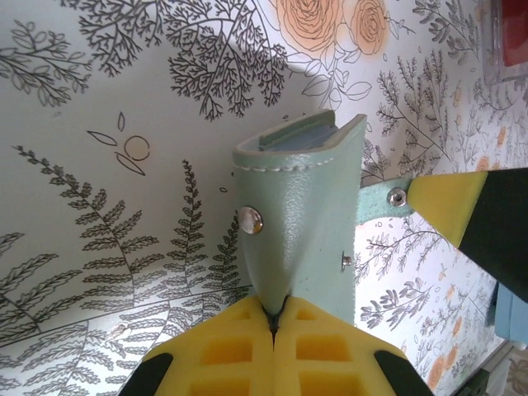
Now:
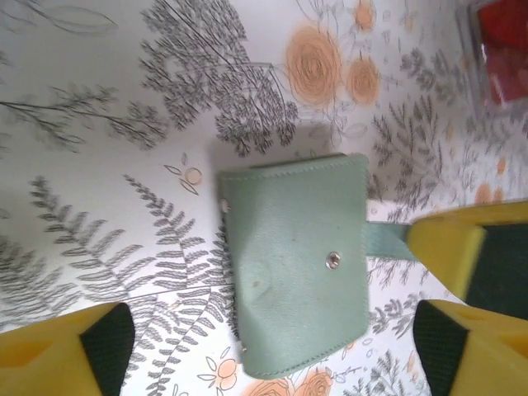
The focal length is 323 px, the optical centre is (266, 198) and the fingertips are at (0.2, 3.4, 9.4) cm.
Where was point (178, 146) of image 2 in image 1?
[110, 102]
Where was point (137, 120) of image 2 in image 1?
[32, 54]
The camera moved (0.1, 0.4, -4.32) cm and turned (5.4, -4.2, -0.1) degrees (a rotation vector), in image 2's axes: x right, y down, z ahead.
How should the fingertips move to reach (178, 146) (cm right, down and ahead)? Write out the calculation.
Same point in image 1: (110, 102)
Lens distortion: small
Corrected for the turn = (110, 102) rotated by (-5.4, 4.2, 0.1) degrees = (142, 137)
Disparity in x = 142 - 178 = -36 px
Pixels from centre = 142 - 266 = -124 px
Depth = (focal length * move right - pixels from centre * move ahead) / disparity = (323 * 0.1 - (-124) * (-4.32)) / (-36) = (32.3 - 535.68) / (-36) = -503.38 / (-36) = 14.0 cm
Right of the camera = (x - centre x) * depth / focal length = (178 - 266) * 14.0 / 323 = -3.8 cm
Down from the camera = (y - centre y) * depth / focal length = (146 - 198) * 14.0 / 323 = -2.3 cm
Offset = (right, down, depth) - fingertips = (-3.8, -2.3, 14.0) - (0.2, 3.4, 9.4) = (-4.0, -5.7, 4.6) cm
Is that point where the fingertips would close? no
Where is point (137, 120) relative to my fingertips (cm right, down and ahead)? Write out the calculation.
Same point in image 1: (32, 54)
Lens distortion: small
Corrected for the turn = (32, 54) rotated by (-5.4, 4.2, 0.1) degrees = (74, 95)
Disparity in x = 74 - 137 = -63 px
Pixels from centre = 74 - 266 = -192 px
Depth = (focal length * move right - pixels from centre * move ahead) / disparity = (323 * 0.1 - (-192) * (-4.32)) / (-63) = (32.3 - 829.44) / (-63) = -797.14 / (-63) = 12.7 cm
Right of the camera = (x - centre x) * depth / focal length = (137 - 266) * 12.7 / 323 = -5.1 cm
Down from the camera = (y - centre y) * depth / focal length = (120 - 198) * 12.7 / 323 = -3.1 cm
Offset = (right, down, depth) - fingertips = (-5.1, -3.1, 12.7) - (0.2, 3.4, 9.4) = (-5.3, -6.5, 3.3) cm
Is that point where the fingertips would close? no
